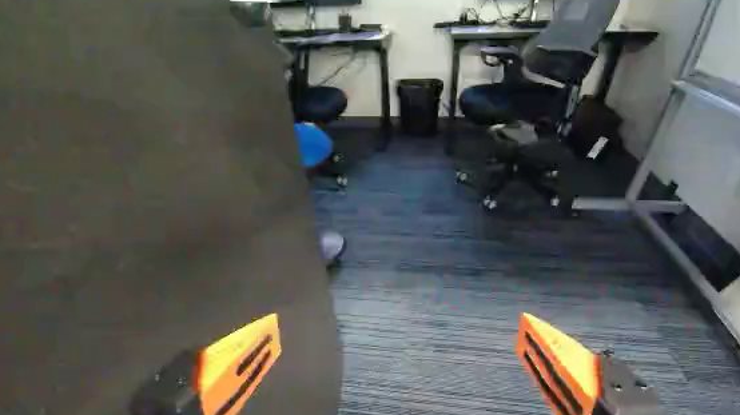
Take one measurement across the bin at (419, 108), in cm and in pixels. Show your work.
Actual span ~ 31.6 cm
Endpoints: (400, 108), (438, 108)
Apparent span = 438 - 400 = 38 px
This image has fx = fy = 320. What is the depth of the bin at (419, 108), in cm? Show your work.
Distance from the camera = focal length * actual span / apparent span = 320 * 31.6 / 38 = 266.1 cm
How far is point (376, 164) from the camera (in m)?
2.296
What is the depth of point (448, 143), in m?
2.481
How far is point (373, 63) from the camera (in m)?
2.626
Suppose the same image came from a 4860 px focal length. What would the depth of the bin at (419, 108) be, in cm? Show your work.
Distance from the camera = focal length * actual span / apparent span = 4860 * 31.6 / 38 = 4041.5 cm
